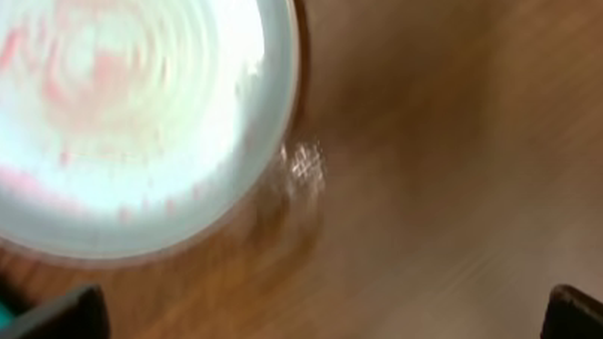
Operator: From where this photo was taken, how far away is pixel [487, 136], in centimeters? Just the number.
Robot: 22.4
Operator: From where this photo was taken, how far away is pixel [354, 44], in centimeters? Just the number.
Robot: 21.9
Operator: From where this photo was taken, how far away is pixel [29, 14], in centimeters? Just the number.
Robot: 22.1
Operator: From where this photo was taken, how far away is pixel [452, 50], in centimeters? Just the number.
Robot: 21.5
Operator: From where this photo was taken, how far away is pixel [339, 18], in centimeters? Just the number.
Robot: 21.6
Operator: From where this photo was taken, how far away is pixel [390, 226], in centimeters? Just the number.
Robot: 24.1
